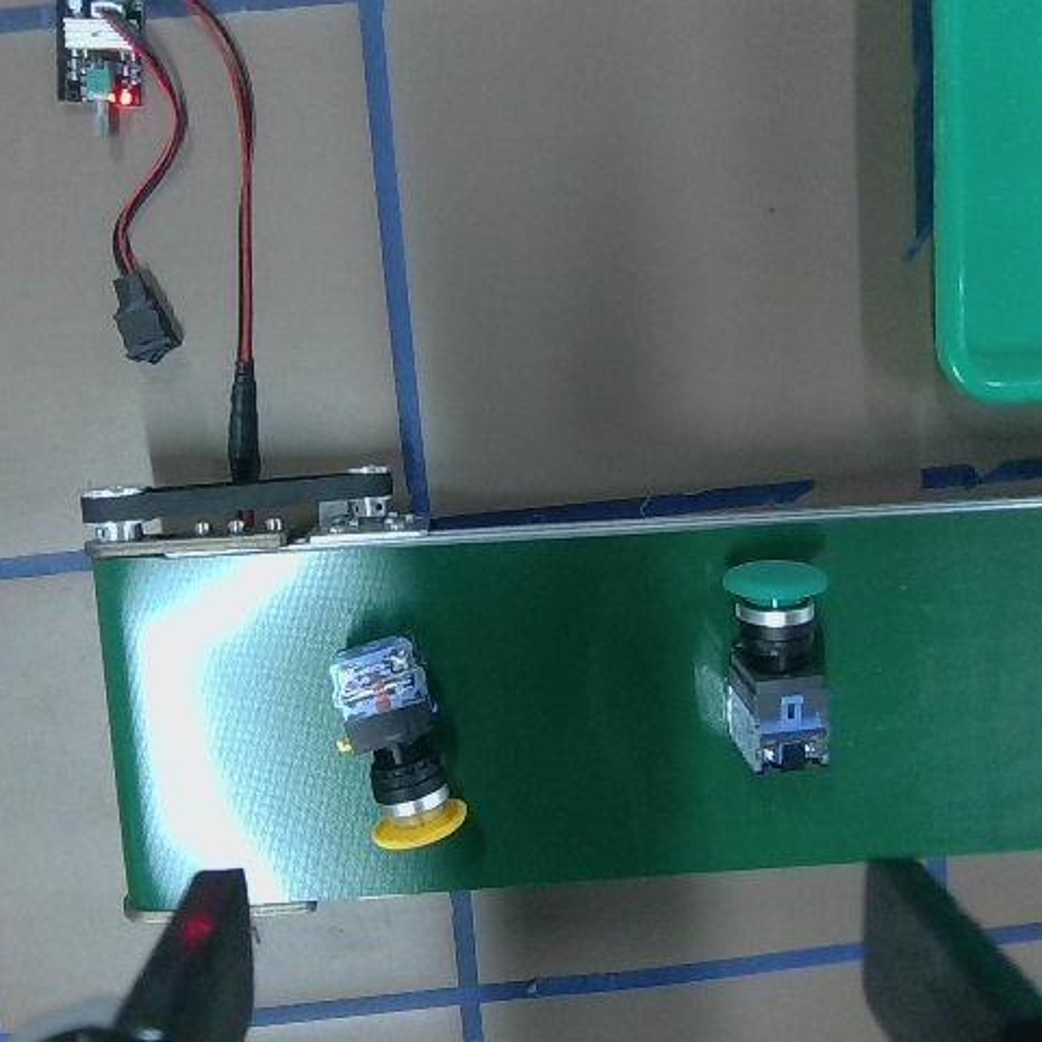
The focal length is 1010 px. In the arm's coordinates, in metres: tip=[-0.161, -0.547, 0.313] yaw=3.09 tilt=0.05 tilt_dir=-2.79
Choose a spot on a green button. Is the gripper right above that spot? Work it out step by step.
Green button: at (771, 585)
Spot straight below the gripper: (479, 610)
Gap right in the picture ≈ 0.114 m
Gap up in the picture ≈ 0.010 m
Picture right, in the arm's axes = (cos(yaw), sin(yaw)) = (cos(3.09), sin(3.09)) = (-0.999, 0.052)
Picture up, in the arm's axes = (-sin(yaw), cos(yaw)) = (-0.052, -0.999)
Move = gap right × picture right + gap up × picture up = 0.114 × (-0.999, 0.052) + 0.010 × (-0.052, -0.999) = (-0.114, -0.004) m
New position = tip + move = (-0.161, -0.547) + (-0.114, -0.004) = (-0.275, -0.551) m
Length of the move = √((-0.114)² + (-0.004)²) = 0.114 m
Lined up (within 0.02 m)? 0.114 ≥ 0.02, so no
